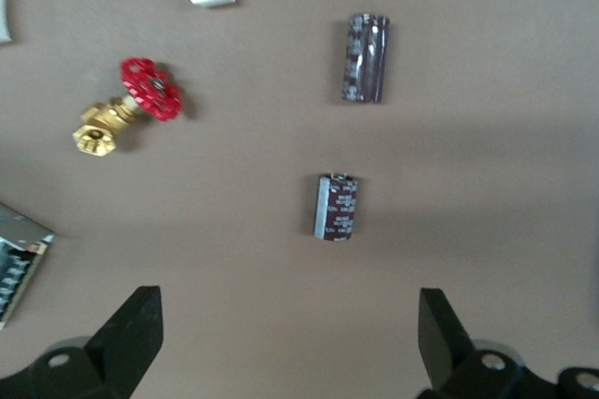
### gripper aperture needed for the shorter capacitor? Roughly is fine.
~29mm

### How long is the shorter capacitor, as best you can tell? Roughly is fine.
~50mm

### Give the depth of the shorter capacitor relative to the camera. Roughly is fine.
~322mm

